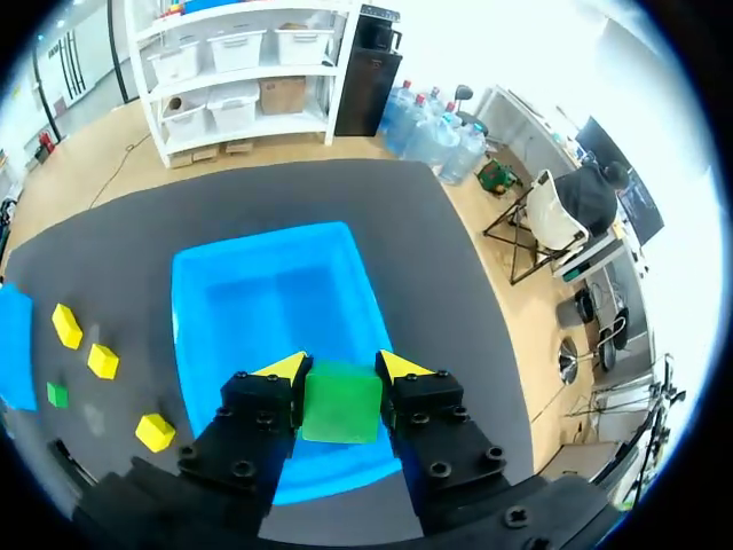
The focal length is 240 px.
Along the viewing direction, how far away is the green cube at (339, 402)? approx. 9.1 cm
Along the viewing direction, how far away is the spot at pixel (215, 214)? approx. 28.8 cm
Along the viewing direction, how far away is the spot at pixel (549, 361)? approx. 101.7 cm
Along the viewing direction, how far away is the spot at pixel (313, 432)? approx. 8.9 cm
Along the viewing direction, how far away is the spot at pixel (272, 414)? approx. 6.8 cm
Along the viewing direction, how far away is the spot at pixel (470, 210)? approx. 140.8 cm
